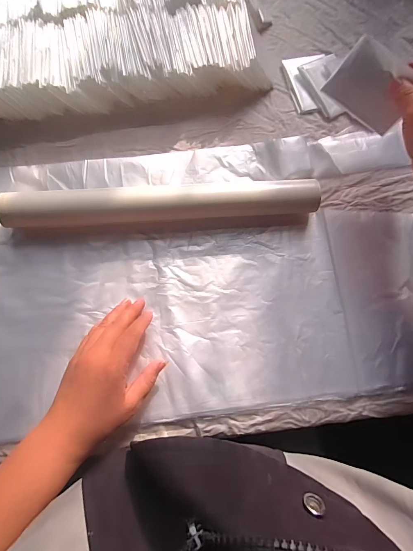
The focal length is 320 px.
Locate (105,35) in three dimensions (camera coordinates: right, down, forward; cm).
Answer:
(-12.2, -29.1, 36.6)

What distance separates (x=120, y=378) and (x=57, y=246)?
0.571 feet

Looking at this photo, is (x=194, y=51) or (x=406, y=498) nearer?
(x=406, y=498)

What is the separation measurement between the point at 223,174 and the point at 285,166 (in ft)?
0.257

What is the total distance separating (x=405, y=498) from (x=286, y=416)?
0.483 ft

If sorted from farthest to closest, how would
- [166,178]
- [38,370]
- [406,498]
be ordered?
[166,178]
[38,370]
[406,498]

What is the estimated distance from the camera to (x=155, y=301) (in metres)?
0.373

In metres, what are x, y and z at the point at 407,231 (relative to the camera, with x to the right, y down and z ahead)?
(0.246, -0.055, 0.412)

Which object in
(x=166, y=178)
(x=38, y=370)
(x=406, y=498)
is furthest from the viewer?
(x=166, y=178)

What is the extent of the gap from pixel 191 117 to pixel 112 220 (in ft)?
0.593

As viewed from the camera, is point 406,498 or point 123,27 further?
point 123,27

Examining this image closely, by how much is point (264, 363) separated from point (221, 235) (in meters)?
0.153

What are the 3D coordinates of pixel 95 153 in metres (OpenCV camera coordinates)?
(-0.141, -0.156, 0.395)

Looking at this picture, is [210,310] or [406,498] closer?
[406,498]

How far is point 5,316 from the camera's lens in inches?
13.71

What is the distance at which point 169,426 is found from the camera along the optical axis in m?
0.356

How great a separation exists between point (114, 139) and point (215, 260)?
203 millimetres

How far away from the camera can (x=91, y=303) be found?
0.364 metres

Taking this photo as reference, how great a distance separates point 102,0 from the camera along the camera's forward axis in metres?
0.372

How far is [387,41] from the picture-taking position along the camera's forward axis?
0.468 meters

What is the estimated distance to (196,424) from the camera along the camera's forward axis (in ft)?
1.176

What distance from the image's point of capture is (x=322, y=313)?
0.386 meters

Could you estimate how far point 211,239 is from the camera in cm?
39.0
